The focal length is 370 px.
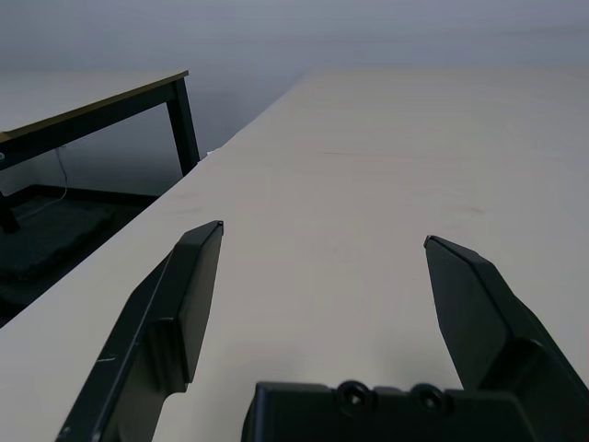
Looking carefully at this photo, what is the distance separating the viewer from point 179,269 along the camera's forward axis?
0.092 meters

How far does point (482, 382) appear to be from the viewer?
3.43 inches

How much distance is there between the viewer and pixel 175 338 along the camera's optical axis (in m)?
0.080

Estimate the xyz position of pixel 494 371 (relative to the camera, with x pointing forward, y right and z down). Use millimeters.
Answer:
(83, 46, 34)

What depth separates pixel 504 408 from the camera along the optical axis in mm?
60

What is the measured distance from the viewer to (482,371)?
0.087 m

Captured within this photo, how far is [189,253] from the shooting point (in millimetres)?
98

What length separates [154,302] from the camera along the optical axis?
8.1cm

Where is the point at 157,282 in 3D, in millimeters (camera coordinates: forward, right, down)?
(88, -33, 14)

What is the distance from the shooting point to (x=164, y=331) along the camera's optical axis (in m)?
0.079

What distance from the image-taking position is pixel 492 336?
0.277 ft

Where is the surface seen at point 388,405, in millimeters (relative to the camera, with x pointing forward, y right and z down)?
(59, 16, 30)
